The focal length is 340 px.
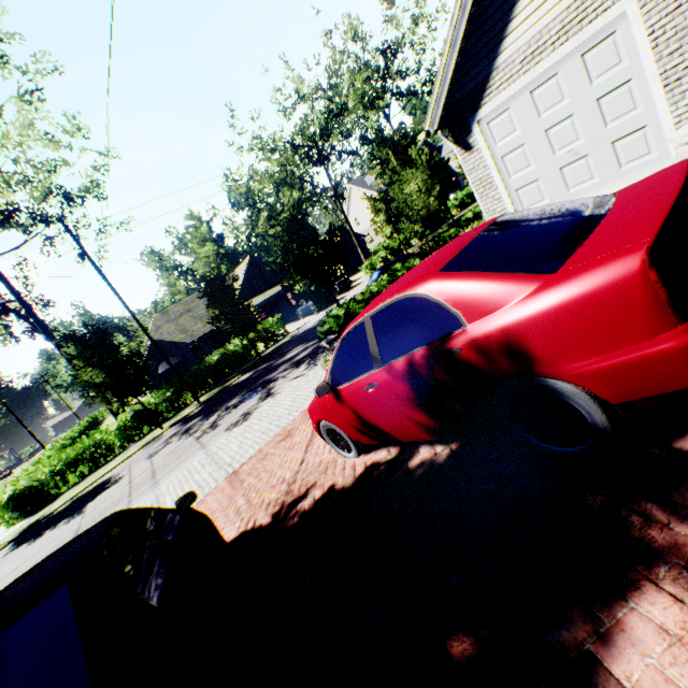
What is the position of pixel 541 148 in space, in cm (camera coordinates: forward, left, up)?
(831, -477, 471)

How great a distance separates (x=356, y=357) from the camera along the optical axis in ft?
11.8

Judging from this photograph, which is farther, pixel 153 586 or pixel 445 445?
pixel 445 445

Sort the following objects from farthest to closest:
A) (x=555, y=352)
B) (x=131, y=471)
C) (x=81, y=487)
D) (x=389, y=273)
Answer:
(x=81, y=487), (x=131, y=471), (x=389, y=273), (x=555, y=352)

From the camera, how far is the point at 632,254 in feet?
5.27

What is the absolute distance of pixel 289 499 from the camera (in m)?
4.98

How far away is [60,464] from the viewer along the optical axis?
19.0 metres

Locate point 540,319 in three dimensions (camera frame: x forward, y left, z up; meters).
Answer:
(1.93, -1.10, 0.14)

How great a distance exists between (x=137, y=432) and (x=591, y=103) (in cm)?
2494

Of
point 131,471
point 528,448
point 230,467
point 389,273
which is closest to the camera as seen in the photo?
point 528,448

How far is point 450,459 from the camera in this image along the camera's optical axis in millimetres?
3154

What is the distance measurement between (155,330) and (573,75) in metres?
35.8

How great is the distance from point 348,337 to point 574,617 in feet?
8.73

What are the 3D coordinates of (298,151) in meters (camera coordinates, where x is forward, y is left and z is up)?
(28.48, 3.78, 15.98)

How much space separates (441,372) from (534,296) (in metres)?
0.89

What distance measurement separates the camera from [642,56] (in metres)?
6.40

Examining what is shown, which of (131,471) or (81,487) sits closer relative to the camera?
(131,471)

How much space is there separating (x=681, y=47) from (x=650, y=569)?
8925mm

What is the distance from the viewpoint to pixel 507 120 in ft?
27.8

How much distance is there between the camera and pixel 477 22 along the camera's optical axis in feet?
25.5

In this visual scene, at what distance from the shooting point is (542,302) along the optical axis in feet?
6.29

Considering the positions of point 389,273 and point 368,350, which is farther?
point 389,273

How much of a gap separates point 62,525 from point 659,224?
61.2 feet
